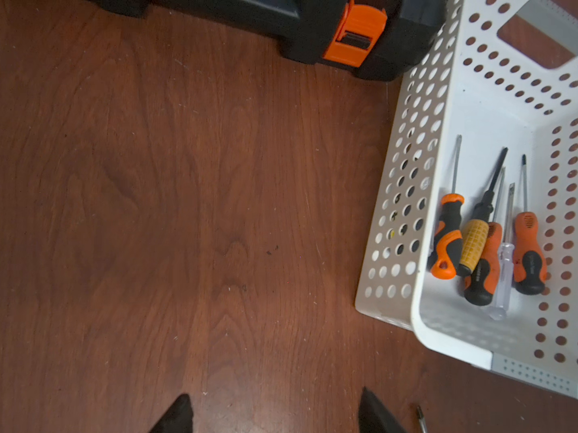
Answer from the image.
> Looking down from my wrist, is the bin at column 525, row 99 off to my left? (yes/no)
No
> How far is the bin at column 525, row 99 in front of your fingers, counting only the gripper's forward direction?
About 11.3 in
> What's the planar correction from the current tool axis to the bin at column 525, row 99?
11.5 in right, 3.5 in up
